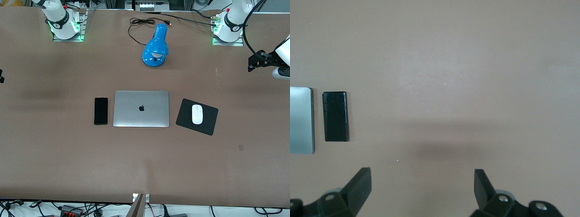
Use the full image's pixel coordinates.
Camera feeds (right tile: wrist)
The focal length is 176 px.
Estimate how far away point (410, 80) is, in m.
0.534
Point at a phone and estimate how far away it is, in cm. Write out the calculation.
Location: (335, 116)
Edges: (333, 91), (337, 141)
Apparent size = sqrt((337 - 333)**2 + (141 - 91)**2) = 50 px
Actual size ~ 15.7 cm
Depth = focal length * actual size / apparent size = 176 * 15.7 / 50 = 55.3 cm
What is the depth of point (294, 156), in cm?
56.5
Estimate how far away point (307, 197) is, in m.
0.577
